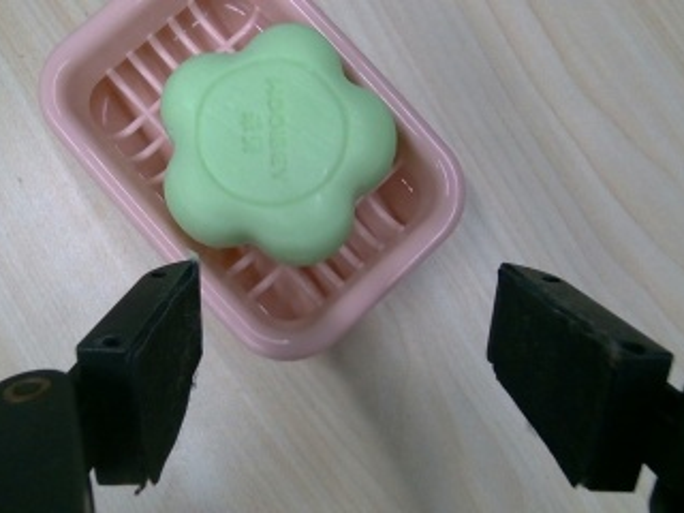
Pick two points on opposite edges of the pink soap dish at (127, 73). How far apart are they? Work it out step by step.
Physical size: about 8.2 cm
Opposite edges: (149, 238), (355, 49)
Size in the image = sqrt((355 - 149)^2 + (238 - 49)^2) = 280 px
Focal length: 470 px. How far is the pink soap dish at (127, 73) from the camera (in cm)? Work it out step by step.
Distance from the camera = focal length * physical size / size in the image = 470 * 8.2 / 280 = 13.8 cm
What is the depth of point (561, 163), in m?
0.171
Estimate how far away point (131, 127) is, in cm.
14.1
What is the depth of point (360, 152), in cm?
11.9
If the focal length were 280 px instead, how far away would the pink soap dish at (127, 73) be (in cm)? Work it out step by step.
Distance from the camera = focal length * physical size / size in the image = 280 * 8.2 / 280 = 8.2 cm
